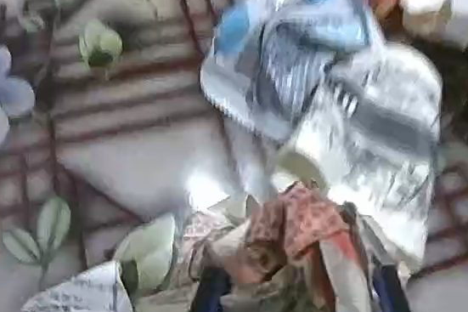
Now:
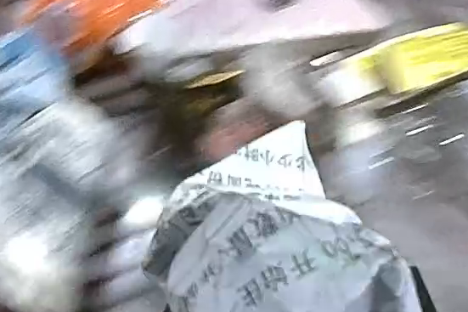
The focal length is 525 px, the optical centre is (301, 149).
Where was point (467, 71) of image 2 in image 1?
out of view
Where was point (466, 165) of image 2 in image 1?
out of view
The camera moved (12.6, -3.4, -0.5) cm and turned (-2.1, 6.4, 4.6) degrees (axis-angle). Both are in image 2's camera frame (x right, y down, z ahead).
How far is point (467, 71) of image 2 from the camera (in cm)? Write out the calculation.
In image 1: out of view, so can't triangulate
Depth by eye ≈ 29.3 cm
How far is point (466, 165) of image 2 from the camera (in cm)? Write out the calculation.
In image 1: out of view, so can't triangulate
Depth by eye ≈ 31.2 cm
